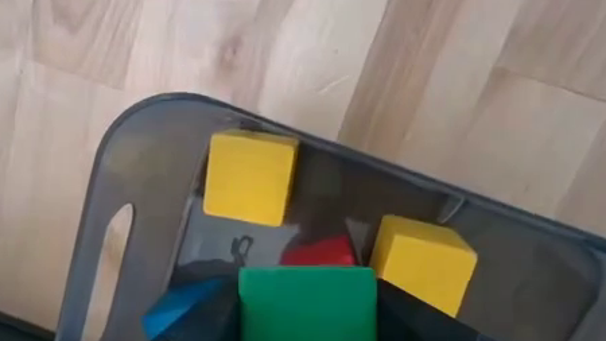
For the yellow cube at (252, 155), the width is 3.0 centimetres.
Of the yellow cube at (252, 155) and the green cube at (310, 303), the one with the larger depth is the yellow cube.
